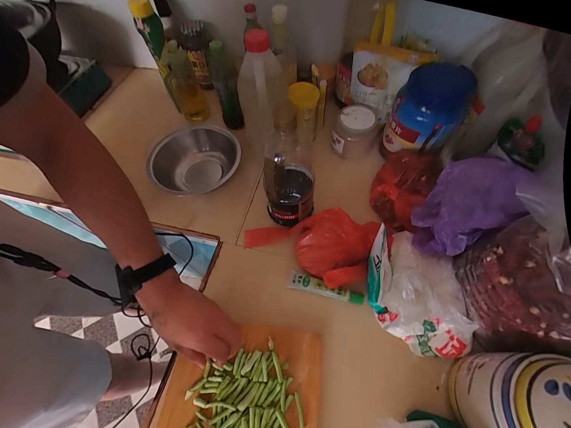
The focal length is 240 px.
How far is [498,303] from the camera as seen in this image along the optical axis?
0.326m

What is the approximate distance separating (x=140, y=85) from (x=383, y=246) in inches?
39.89

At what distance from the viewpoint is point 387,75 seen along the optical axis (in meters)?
0.552

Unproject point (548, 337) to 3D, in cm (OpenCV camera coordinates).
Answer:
(31.7, 14.9, 29.5)

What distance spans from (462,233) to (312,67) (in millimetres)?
470

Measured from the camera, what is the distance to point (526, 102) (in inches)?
18.19

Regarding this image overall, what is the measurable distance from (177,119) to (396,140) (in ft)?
2.409

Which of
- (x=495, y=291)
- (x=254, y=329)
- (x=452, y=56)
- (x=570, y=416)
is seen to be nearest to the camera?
(x=570, y=416)

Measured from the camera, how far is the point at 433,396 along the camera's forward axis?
1.260 feet

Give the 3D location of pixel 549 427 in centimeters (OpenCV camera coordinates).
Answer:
(26.4, 21.3, 24.4)

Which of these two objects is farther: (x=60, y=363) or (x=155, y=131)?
(x=155, y=131)

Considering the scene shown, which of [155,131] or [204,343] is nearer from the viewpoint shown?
[204,343]

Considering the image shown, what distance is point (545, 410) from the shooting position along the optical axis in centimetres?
25.1

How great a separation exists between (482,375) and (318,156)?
1.776 ft

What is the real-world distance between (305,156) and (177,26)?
585 mm

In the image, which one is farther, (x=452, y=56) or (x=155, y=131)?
(x=155, y=131)

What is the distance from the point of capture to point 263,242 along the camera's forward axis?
0.516 metres

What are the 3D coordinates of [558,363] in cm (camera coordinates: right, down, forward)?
(30.7, 16.8, 27.5)

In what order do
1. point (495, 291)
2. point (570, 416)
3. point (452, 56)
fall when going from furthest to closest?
point (452, 56), point (495, 291), point (570, 416)

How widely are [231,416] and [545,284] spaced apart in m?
0.451

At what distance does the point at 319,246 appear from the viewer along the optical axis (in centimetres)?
46.9

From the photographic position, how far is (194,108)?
0.687m

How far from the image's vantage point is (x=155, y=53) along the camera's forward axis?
2.236 ft
